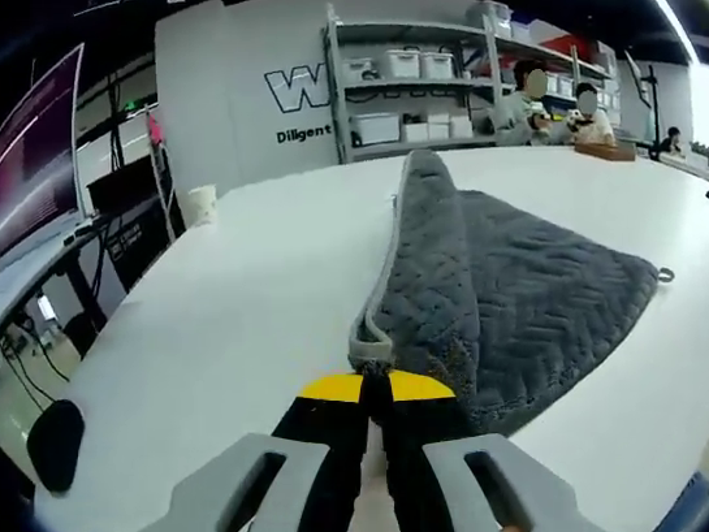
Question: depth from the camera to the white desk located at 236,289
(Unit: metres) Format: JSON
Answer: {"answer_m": 0.30}

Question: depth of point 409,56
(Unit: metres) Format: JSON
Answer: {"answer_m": 1.70}

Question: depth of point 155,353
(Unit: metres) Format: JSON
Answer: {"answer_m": 0.21}

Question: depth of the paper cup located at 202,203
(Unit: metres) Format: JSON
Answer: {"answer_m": 0.56}

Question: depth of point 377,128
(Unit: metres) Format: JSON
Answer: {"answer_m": 2.20}

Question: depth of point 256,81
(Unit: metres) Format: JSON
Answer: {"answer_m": 2.06}

